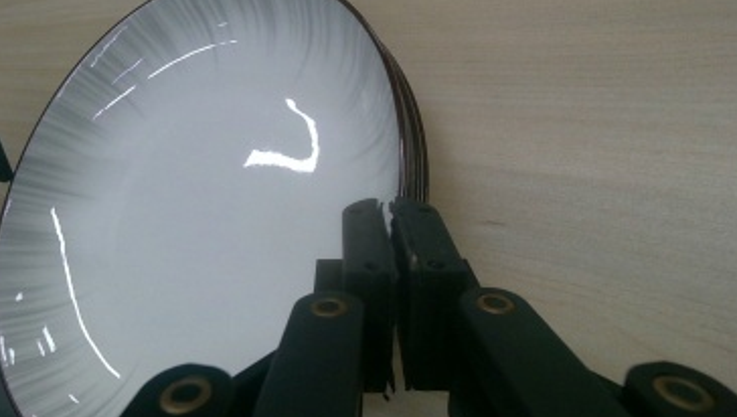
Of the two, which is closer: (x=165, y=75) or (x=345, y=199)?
(x=345, y=199)

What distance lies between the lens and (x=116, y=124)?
199 mm

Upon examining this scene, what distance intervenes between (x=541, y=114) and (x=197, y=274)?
0.482 ft

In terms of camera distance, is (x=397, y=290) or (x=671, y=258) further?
(x=671, y=258)

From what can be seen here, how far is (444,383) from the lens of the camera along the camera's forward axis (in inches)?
3.06

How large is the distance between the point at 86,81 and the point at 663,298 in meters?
0.235

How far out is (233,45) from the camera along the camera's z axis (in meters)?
0.186

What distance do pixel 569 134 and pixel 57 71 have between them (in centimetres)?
32.8

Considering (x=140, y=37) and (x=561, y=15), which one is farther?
(x=140, y=37)

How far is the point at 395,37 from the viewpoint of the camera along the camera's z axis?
0.189m

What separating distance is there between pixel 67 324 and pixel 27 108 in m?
0.208

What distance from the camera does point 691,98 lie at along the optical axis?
140mm

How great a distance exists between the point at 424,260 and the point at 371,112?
0.088m

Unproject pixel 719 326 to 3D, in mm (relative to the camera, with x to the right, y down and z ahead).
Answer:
(95, 32, 125)

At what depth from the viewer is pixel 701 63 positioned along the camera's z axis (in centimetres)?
14.2

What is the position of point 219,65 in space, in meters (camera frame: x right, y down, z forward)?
(-0.066, -0.064, 0.192)

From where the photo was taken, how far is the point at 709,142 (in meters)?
0.136

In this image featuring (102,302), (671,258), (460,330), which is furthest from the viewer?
(102,302)

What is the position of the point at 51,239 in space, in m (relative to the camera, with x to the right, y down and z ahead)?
(-0.142, 0.014, 0.189)

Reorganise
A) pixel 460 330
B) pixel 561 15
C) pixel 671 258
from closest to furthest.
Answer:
pixel 460 330 < pixel 671 258 < pixel 561 15

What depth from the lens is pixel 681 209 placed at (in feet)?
0.441

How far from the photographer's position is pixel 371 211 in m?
0.100

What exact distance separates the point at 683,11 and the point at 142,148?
22.0 cm
